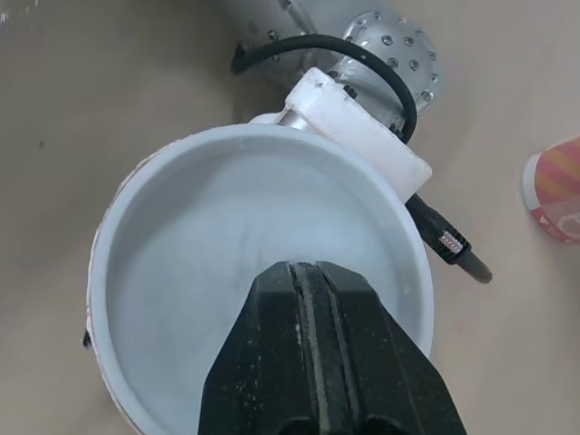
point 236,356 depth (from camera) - 7 cm
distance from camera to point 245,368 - 6 cm
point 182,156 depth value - 9 cm
